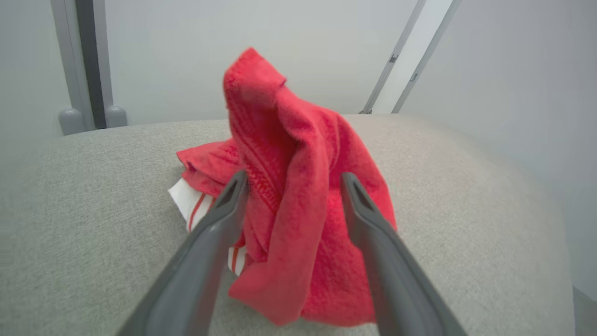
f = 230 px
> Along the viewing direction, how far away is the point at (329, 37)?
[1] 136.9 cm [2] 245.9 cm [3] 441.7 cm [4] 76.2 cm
[4]
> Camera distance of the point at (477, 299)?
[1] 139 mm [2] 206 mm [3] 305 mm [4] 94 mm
[2]
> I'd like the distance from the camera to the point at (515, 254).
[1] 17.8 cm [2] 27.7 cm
[2]
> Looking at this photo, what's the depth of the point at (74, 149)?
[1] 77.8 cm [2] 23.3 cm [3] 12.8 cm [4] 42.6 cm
[2]
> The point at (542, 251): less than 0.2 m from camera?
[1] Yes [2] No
[2]
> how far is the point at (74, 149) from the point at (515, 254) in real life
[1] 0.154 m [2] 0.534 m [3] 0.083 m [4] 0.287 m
[2]
